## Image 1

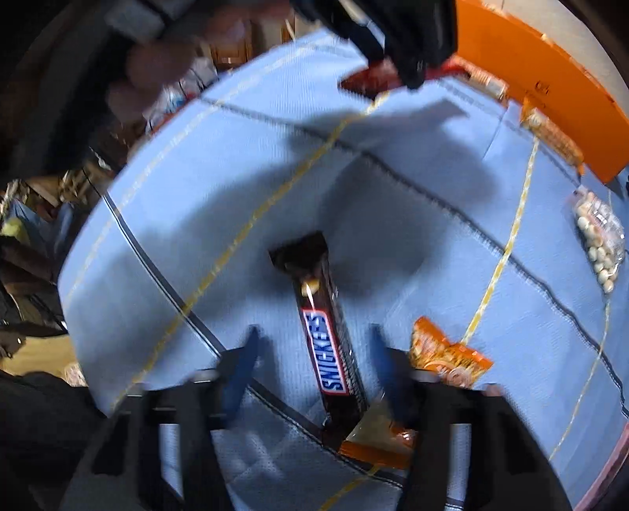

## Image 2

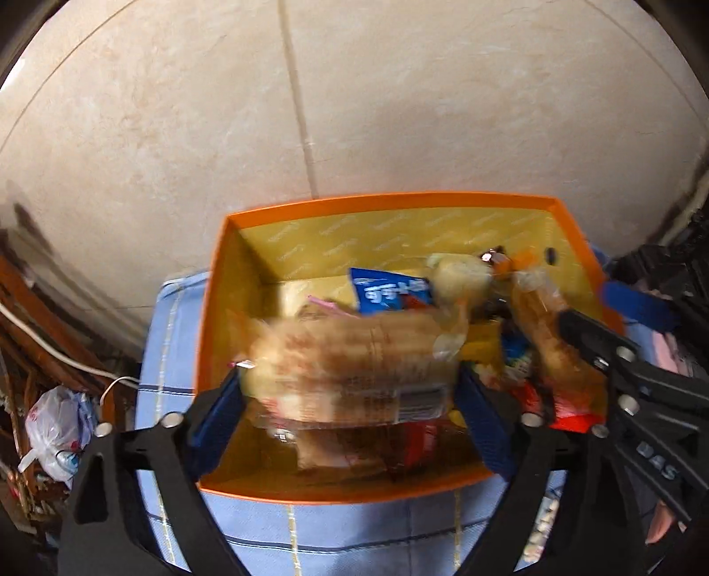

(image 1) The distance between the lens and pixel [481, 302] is 124 mm.
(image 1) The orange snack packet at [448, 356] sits 104 mm from the camera.
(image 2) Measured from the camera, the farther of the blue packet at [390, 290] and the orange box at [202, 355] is the blue packet.
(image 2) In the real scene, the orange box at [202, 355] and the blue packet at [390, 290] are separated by 180 mm, point to point.
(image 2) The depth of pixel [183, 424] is 65 mm.
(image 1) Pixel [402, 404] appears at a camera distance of 69 mm.
